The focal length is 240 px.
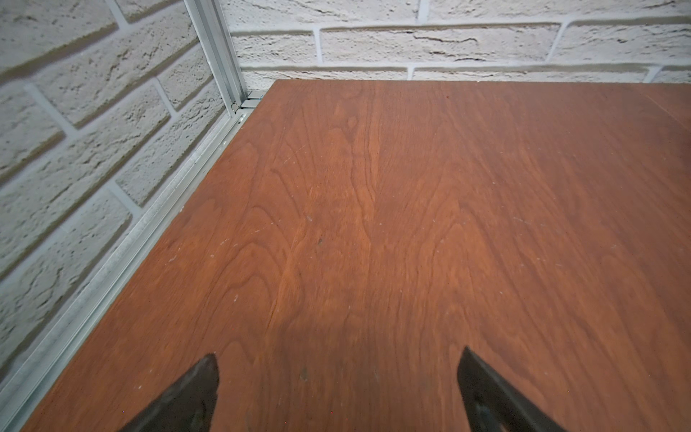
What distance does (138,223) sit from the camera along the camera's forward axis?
0.28m

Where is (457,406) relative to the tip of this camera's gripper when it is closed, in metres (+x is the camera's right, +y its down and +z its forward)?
(0.065, 0.041, 0.036)

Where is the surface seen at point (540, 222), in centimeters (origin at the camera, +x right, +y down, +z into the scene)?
(16.6, -0.2, 20.0)

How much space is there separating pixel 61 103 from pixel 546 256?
413 millimetres

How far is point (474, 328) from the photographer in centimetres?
15.4

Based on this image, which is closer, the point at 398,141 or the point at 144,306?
the point at 144,306

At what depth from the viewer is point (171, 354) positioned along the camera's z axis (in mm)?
159

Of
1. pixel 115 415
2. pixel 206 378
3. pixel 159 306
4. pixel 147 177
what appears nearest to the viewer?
pixel 206 378

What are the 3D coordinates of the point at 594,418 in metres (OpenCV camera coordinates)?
(0.131, 0.093, 0.124)

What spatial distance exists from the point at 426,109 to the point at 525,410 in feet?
1.07

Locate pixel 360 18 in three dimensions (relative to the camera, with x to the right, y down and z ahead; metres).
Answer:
(0.030, -0.268, 0.337)

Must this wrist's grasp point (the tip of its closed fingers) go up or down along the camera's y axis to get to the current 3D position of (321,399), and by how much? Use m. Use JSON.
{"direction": "down", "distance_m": 0.042}

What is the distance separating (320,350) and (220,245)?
12.3 centimetres

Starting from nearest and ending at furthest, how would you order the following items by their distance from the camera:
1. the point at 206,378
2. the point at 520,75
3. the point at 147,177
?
the point at 206,378 < the point at 147,177 < the point at 520,75

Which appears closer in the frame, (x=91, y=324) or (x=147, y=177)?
(x=91, y=324)

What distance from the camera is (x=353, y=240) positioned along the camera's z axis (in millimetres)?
202

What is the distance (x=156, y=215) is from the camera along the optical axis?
0.29 metres

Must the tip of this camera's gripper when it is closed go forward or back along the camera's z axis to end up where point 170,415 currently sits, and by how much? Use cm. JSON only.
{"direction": "back", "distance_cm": 2.7}

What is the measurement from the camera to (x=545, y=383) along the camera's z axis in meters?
0.13

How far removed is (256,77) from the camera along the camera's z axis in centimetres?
41.4

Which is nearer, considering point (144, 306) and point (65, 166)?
point (144, 306)

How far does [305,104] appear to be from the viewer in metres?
0.35

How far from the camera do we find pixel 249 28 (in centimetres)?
36.5

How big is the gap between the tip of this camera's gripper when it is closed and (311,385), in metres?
0.06

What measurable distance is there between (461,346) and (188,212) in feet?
0.83

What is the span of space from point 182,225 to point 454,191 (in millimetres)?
259

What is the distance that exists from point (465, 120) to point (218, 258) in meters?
0.31
